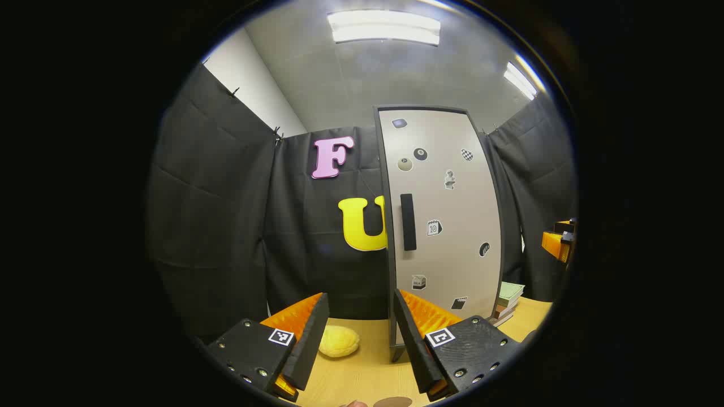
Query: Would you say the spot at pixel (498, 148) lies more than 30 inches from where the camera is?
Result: Yes.
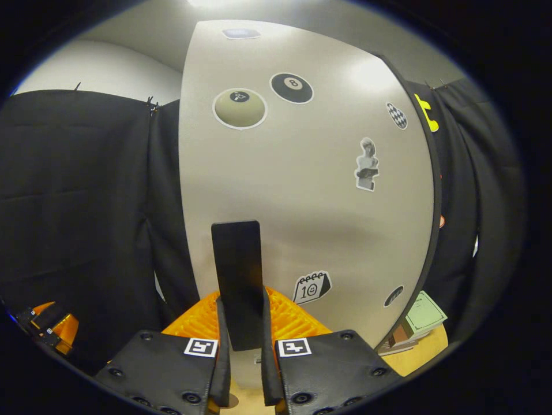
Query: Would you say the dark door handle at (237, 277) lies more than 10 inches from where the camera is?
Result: No.
